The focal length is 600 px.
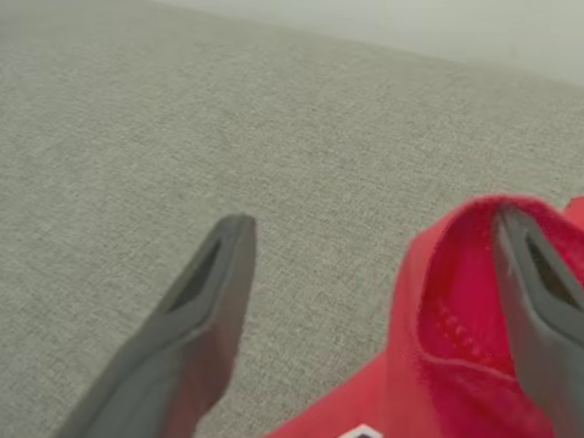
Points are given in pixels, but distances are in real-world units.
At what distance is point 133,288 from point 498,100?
0.573 feet

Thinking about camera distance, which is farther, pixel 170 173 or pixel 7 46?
pixel 7 46

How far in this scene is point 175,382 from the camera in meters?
0.081

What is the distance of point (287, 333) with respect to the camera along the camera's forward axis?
18.9 cm

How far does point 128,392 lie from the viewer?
7.8cm

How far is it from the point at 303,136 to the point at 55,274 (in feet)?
0.364

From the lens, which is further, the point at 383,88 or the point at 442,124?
the point at 383,88

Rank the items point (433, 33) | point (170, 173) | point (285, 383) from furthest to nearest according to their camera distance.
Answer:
1. point (433, 33)
2. point (170, 173)
3. point (285, 383)

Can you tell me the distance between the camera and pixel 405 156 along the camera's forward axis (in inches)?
9.53

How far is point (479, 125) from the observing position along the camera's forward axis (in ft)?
0.821

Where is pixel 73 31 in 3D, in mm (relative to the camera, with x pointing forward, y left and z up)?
(408, 136, 120)

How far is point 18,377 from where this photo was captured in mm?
203

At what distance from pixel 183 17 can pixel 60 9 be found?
0.348 ft

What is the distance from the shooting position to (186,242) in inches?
9.05

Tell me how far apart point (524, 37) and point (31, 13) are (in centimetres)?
36.1

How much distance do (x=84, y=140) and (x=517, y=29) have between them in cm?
32.6

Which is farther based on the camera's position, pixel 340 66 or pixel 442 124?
pixel 340 66

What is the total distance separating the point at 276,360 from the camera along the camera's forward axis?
0.184 m

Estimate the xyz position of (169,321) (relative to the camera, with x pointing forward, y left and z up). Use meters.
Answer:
(0.089, 0.017, -0.015)

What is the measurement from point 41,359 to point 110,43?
23.3 centimetres

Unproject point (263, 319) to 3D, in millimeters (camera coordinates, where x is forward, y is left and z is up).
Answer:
(196, 8, -32)

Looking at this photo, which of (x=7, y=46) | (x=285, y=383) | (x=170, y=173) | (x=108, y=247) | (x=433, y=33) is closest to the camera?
(x=285, y=383)

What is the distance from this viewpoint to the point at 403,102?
0.897 ft
